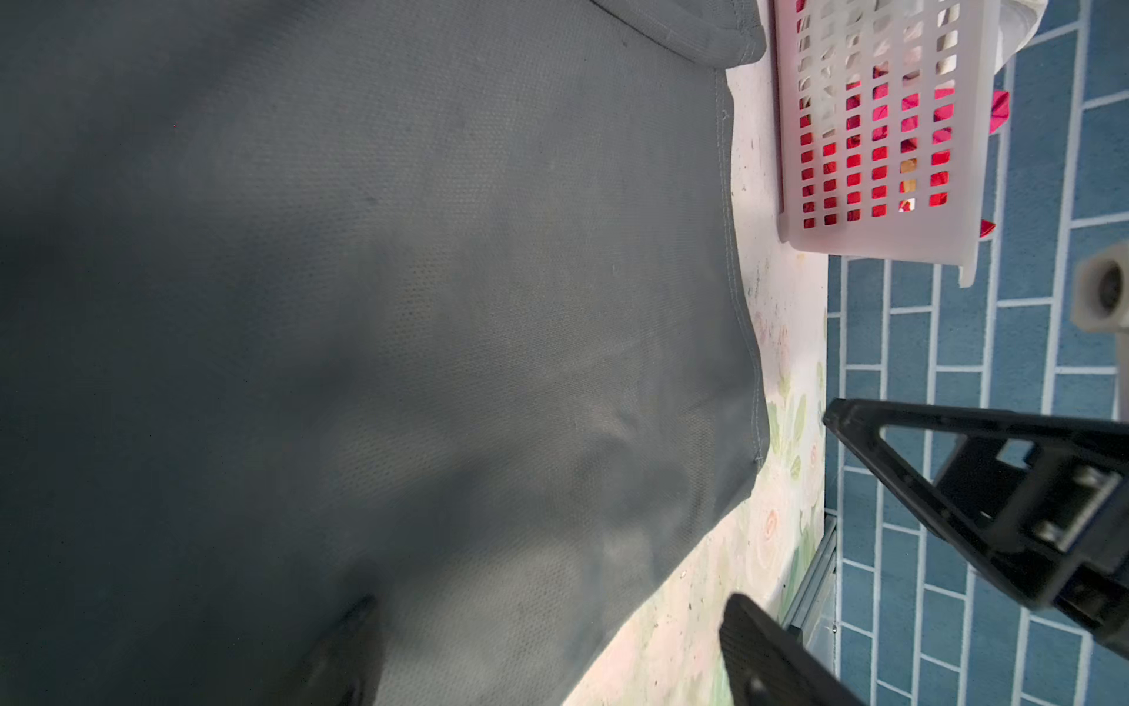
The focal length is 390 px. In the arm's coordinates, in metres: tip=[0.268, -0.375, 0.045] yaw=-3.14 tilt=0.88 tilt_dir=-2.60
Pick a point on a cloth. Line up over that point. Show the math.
Cloth: pixel (382, 359)
Going straight down, the gripper lands at: (470, 568)
Gap right in the picture ≈ -0.024 m
Gap up in the picture ≈ 0.057 m
Picture right, in the arm's axes = (cos(yaw), sin(yaw)) = (cos(-3.14), sin(-3.14)) = (-1.000, -0.002)
Picture up, in the arm's axes = (-sin(yaw), cos(yaw)) = (0.002, -1.000)
Move = gap right × picture right + gap up × picture up = -0.024 × (-1.000, -0.002) + 0.057 × (0.002, -1.000) = (0.024, -0.057) m
Goal = tip + move = (0.268, -0.375) + (0.024, -0.057) = (0.292, -0.432) m
Distance to move = √(0.024² + (-0.057)²) = 0.062 m
Already lined up (within 0.02 m)? 0.062 ≥ 0.02, so no
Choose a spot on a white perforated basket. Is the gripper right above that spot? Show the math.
White perforated basket: pixel (884, 67)
Going straight down, the gripper lands at: (470, 568)
Gap right in the picture ≈ 0.259 m
Gap up in the picture ≈ 0.224 m
Picture right, in the arm's axes = (cos(yaw), sin(yaw)) = (cos(-3.14), sin(-3.14)) = (-1.000, -0.002)
Picture up, in the arm's axes = (-sin(yaw), cos(yaw)) = (0.002, -1.000)
Move = gap right × picture right + gap up × picture up = 0.259 × (-1.000, -0.002) + 0.224 × (0.002, -1.000) = (-0.259, -0.225) m
Goal = tip + move = (0.268, -0.375) + (-0.259, -0.225) = (0.009, -0.600) m
Distance to move = √((-0.259)² + (-0.225)²) = 0.343 m
Lined up (within 0.02 m)? 0.343 ≥ 0.02, so no
